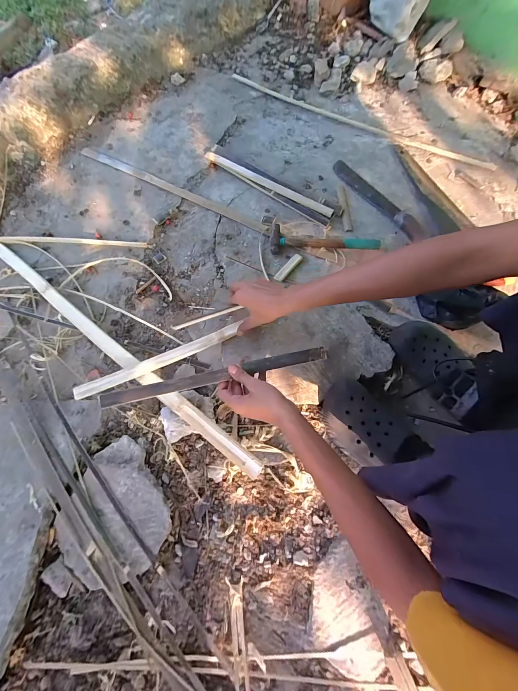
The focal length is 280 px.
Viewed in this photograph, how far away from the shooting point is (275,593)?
1.871 feet

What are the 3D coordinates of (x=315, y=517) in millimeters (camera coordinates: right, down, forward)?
(110, 326, 603)

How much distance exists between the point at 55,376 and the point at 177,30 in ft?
3.961

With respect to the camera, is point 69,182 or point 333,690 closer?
point 333,690

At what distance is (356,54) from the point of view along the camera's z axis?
941mm

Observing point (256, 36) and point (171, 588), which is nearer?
point (171, 588)

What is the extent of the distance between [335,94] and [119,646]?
59.99 inches

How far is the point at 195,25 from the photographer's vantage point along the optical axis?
91.6 cm

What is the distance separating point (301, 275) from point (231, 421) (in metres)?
0.396

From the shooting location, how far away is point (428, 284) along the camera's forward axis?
390mm

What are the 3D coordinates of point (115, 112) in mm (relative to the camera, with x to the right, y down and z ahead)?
(-490, -800, 870)

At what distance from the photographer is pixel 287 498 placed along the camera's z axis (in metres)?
0.612

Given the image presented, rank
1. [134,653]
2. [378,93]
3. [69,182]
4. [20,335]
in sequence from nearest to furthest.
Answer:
[134,653]
[20,335]
[69,182]
[378,93]

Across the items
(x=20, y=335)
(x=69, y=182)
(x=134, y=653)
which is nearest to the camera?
(x=134, y=653)

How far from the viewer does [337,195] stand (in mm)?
794

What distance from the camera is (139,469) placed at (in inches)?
22.85

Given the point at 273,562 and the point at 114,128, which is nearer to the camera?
the point at 273,562

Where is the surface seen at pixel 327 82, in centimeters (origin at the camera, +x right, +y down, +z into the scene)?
(24.3, -93.7, 91.4)

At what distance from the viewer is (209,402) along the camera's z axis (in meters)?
0.627

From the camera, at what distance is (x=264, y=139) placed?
87.2cm

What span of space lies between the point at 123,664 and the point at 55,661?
0.347ft

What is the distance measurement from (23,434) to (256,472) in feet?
1.594

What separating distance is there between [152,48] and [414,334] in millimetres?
1264
